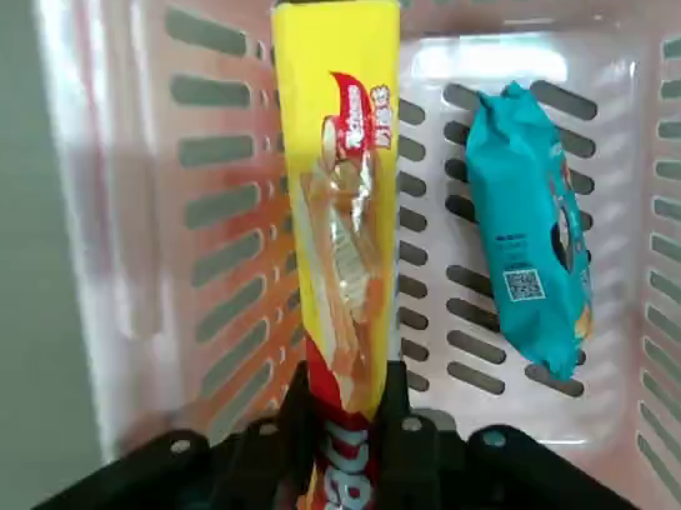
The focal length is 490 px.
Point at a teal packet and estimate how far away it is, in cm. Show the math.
Pixel: (532, 243)
Endpoints: (501, 93), (565, 379)
Span in pixels = sqrt((565 - 501)^2 + (379 - 93)^2) = 293 px
Real span ≈ 12.5 cm
Distance = focal length * real span / span in pixels = 490 * 12.5 / 293 = 20.9 cm
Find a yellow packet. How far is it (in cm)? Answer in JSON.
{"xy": [340, 235], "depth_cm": 12.3}
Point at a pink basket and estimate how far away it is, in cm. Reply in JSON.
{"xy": [93, 223], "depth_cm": 10.4}
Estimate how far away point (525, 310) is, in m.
0.209
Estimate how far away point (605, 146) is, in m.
0.233
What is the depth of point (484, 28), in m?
0.226
